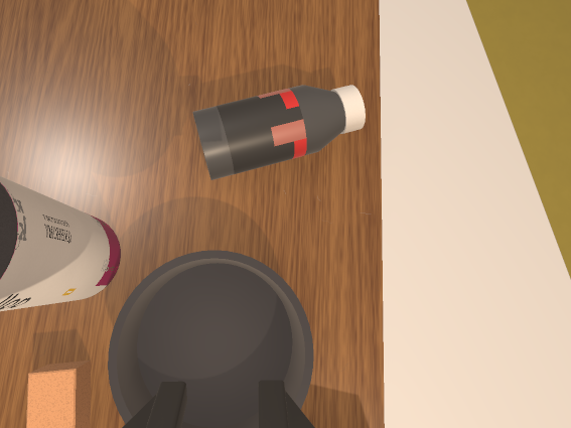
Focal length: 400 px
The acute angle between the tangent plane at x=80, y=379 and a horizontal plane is 89°.
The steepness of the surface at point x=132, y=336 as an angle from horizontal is 87°.
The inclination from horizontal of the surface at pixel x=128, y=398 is 89°.
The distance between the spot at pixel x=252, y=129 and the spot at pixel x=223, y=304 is 110 millimetres.
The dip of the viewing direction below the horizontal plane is 79°.
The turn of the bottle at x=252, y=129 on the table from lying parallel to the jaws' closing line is 16°.
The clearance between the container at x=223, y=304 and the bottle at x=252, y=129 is 46 millimetres.
